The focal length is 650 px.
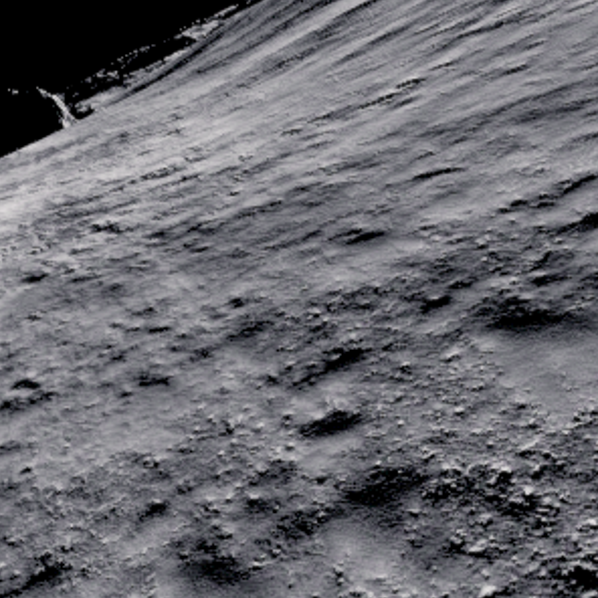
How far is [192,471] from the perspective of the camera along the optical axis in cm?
804

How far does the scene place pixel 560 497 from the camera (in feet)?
18.2

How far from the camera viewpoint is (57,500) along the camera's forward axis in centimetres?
883

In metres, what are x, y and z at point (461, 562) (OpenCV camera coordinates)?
(1.27, 2.00, 5.57)

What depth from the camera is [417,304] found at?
8586 millimetres

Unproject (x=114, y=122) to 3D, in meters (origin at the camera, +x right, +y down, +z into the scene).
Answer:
(-17.24, -16.51, 57.92)

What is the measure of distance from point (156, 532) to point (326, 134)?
1252cm

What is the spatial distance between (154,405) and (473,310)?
4.69 m

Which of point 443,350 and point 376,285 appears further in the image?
point 376,285

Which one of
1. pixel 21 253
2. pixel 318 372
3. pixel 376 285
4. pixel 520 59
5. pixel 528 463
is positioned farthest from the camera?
pixel 21 253

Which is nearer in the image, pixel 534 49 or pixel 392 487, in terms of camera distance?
pixel 392 487

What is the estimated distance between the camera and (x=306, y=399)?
8155 millimetres

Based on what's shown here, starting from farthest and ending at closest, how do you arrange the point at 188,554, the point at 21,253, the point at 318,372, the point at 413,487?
the point at 21,253, the point at 318,372, the point at 188,554, the point at 413,487

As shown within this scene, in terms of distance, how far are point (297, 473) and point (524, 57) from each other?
11.9 m

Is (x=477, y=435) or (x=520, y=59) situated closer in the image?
(x=477, y=435)

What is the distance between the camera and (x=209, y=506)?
747cm

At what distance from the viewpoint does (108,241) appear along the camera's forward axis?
1796 centimetres

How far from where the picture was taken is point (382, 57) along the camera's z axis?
23200mm

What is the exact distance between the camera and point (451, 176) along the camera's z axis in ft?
36.8

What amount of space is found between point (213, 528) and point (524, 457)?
3224mm

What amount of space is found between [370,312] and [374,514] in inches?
125

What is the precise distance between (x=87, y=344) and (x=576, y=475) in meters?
9.22

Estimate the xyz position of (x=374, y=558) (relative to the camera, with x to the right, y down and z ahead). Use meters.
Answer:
(0.63, 2.12, 5.99)
